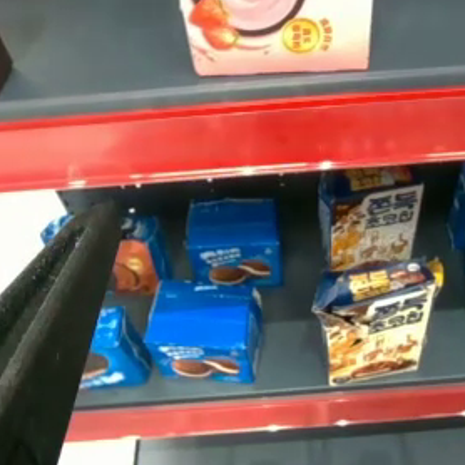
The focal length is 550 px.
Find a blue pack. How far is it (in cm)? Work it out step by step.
Pixel: (206, 318)
Edges: (200, 378), (208, 285)
Apparent size = sqrt((208 - 200)^2 + (378 - 285)^2) = 93 px
Real size ≈ 10.4 cm
Depth = focal length * real size / apparent size = 550 * 10.4 / 93 = 61.5 cm
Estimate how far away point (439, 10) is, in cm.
30.9
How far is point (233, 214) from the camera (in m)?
0.648
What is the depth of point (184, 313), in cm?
56.4
